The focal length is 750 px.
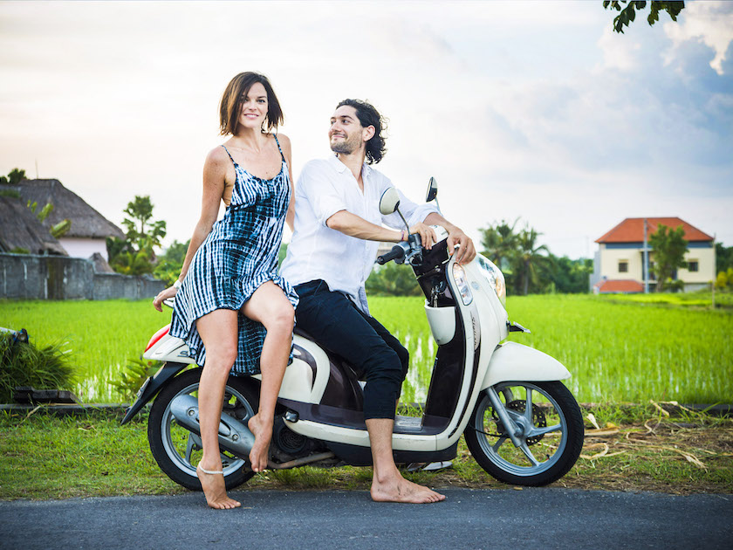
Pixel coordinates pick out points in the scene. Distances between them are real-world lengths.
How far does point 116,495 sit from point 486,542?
1.50 metres

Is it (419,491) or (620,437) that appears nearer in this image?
(419,491)

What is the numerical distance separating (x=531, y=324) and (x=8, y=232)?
1034 cm

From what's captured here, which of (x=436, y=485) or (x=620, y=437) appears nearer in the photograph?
(x=436, y=485)

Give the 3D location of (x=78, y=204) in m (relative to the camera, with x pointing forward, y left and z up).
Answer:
(35.04, 13.55, 3.30)

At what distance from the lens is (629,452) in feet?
12.5

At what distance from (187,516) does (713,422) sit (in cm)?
338

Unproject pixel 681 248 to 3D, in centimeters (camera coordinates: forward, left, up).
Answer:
(4036, -1688, 143)

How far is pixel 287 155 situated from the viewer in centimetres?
316

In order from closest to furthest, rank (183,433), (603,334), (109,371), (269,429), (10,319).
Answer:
(269,429)
(183,433)
(109,371)
(10,319)
(603,334)

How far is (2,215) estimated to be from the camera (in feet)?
45.9

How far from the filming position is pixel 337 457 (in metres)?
3.01

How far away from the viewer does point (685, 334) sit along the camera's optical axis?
9948mm

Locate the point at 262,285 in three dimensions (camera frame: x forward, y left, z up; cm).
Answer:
(293, 41, -4)

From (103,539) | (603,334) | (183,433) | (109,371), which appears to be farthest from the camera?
(603,334)

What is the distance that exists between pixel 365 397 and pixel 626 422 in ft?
7.78

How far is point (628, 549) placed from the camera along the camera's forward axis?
2.34m

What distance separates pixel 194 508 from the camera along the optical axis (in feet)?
9.05

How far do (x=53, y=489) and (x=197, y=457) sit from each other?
0.67m

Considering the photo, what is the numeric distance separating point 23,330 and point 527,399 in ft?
11.3

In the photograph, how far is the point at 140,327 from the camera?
853 cm

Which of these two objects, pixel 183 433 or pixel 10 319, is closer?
pixel 183 433

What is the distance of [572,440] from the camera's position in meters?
3.02
